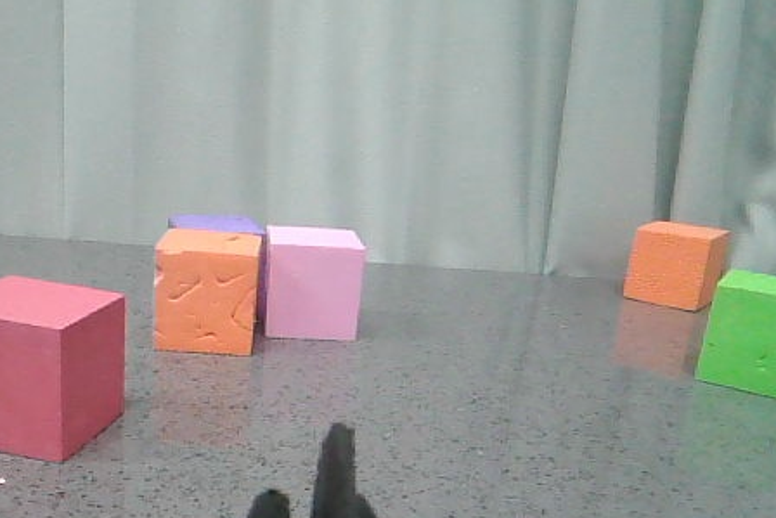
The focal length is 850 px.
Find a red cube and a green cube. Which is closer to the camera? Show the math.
Red cube: pixel (28, 350), depth ≈ 34.9 cm
Green cube: pixel (766, 321), depth ≈ 50.3 cm
Depths: 34.9 < 50.3
Answer: red cube
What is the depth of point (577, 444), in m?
0.423
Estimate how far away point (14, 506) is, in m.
0.327
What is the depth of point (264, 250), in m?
0.562
